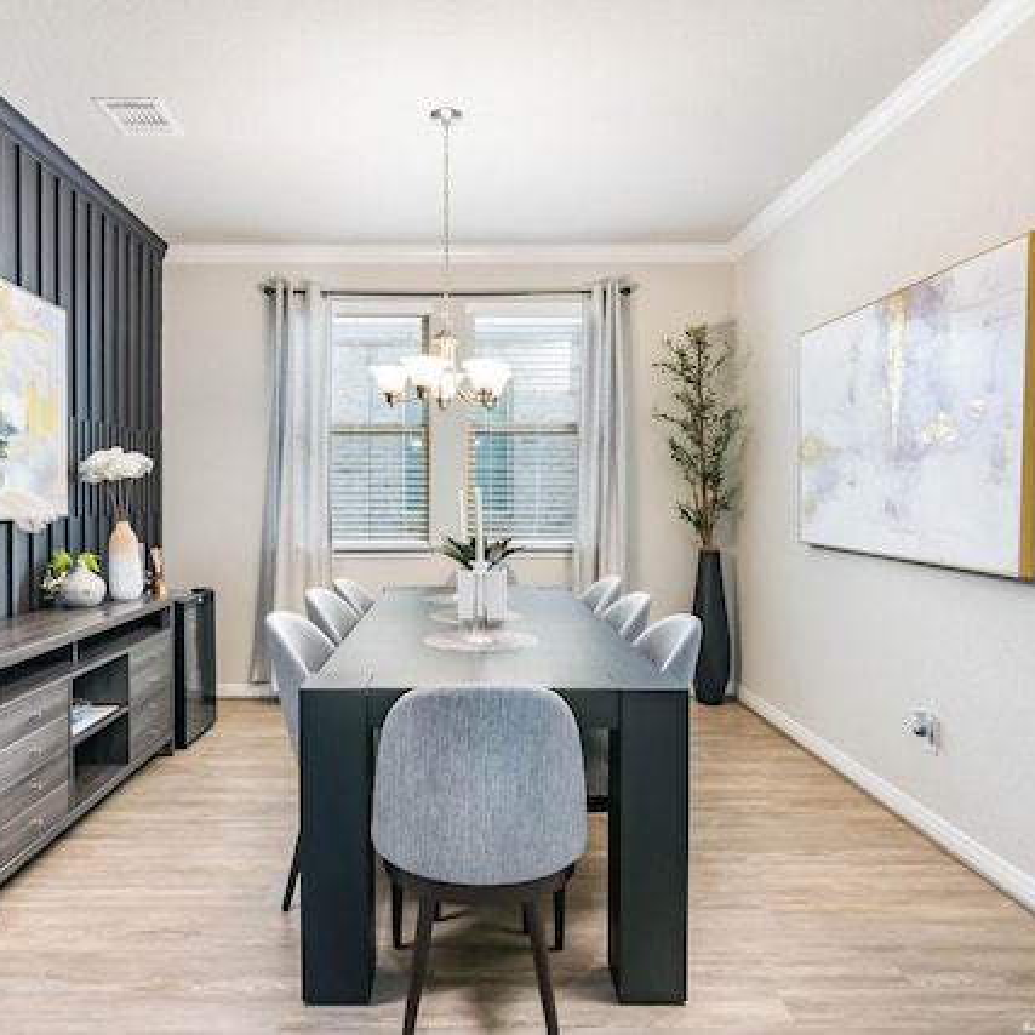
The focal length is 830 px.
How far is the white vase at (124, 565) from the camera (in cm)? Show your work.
Edges: (125, 518), (125, 602)
Physical size: about 38.6 cm
Size in the image = 602 - 518 = 84 px
Depth = focal length * physical size / size in the image = 830 * 38.6 / 84 = 381.4 cm
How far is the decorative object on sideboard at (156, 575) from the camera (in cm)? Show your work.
Edges: (154, 546), (156, 598)
Physical size: about 25.8 cm
Size in the image = sqrt((156 - 154)^2 + (598 - 546)^2) = 52 px
Depth = focal length * physical size / size in the image = 830 * 25.8 / 52 = 411.8 cm
